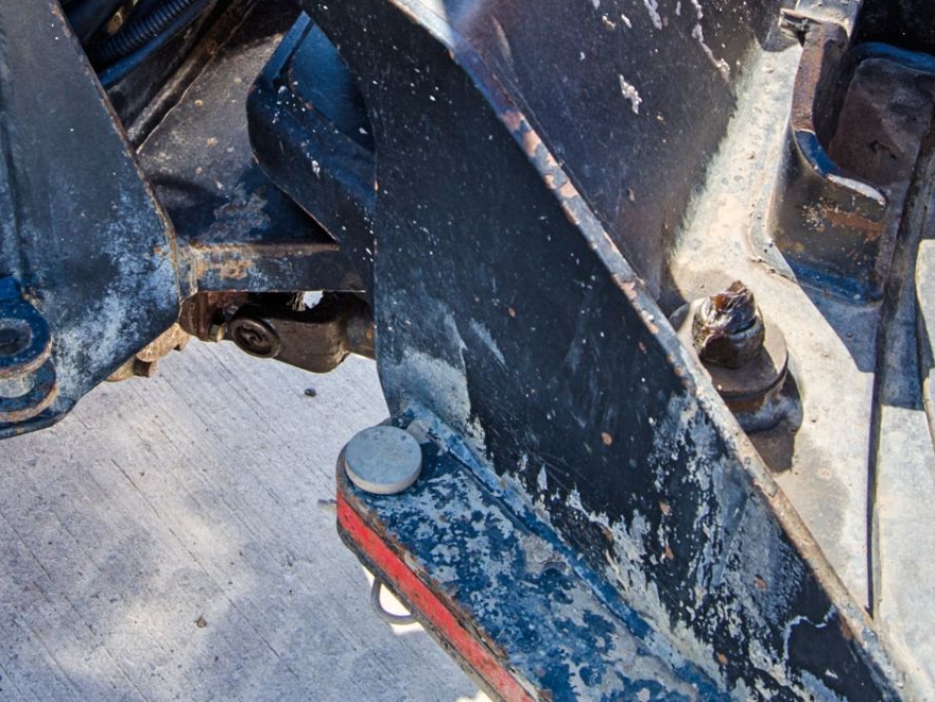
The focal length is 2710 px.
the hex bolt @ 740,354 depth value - 1.3 metres
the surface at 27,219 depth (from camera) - 1.3 metres
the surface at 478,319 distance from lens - 1.2 metres
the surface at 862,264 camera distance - 1.3 metres
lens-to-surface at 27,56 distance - 1.3 metres
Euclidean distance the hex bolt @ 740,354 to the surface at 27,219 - 0.3 metres
